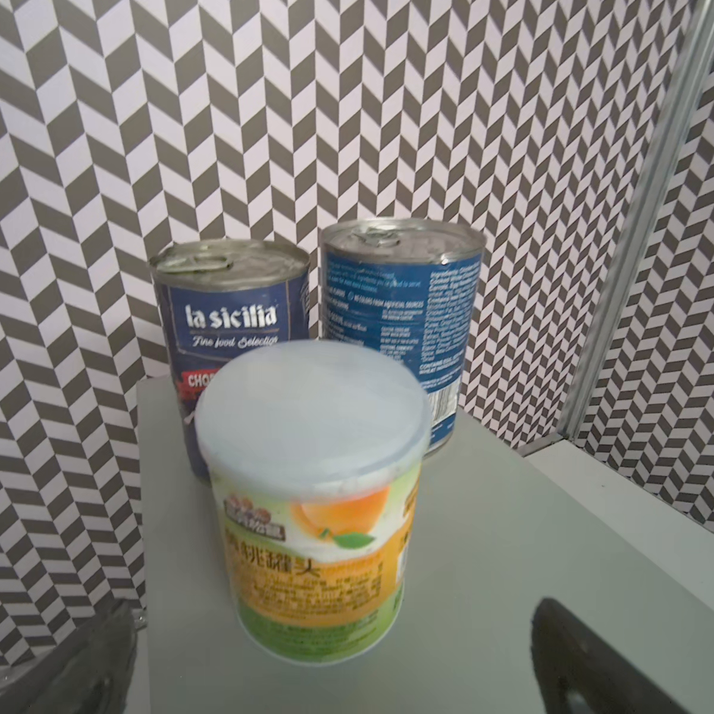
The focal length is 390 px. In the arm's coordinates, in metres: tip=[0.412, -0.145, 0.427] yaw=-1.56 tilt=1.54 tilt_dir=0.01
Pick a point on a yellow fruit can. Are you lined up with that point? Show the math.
Yellow fruit can: at (315, 417)
Spot straight below the gripper: below the picture
Offset right in the picture ≈ -0.002 m
Offset up in the picture ≈ 0.043 m
Picture right, in the arm's axes = (cos(yaw), sin(yaw)) = (cos(-1.56), sin(-1.56)) = (0.011, -1.000)
Picture up, in the arm's axes = (-sin(yaw), cos(yaw)) = (1.000, 0.011)
Move = offset right × picture right + offset up × picture up = -0.002 × (0.011, -1.000) + 0.043 × (1.000, 0.011) = (0.043, 0.002) m
New position = tip + move = (0.412, -0.145) + (0.043, 0.002) = (0.455, -0.143) m
Length of the move = √(0.043² + 0.002²) = 0.043 m
Lined up (within 0.02 m)? 0.043 ≥ 0.02, so no
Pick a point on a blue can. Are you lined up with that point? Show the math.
Blue can: at (402, 266)
Spot straight below the gripper: below the picture
Offset right in the picture ≈ 0.036 m
Offset up in the picture ≈ 0.122 m
Picture right, in the arm's axes = (cos(yaw), sin(yaw)) = (cos(-1.56), sin(-1.56)) = (0.011, -1.000)
Picture up, in the arm's axes = (-sin(yaw), cos(yaw)) = (1.000, 0.011)
Move = offset right × picture right + offset up × picture up = 0.036 × (0.011, -1.000) + 0.122 × (1.000, 0.011) = (0.122, -0.035) m
New position = tip + move = (0.412, -0.145) + (0.122, -0.035) = (0.534, -0.180) m
Length of the move = √(0.122² + (-0.035)²) = 0.127 m
Lined up (within 0.02 m)? 0.127 ≥ 0.02, so no
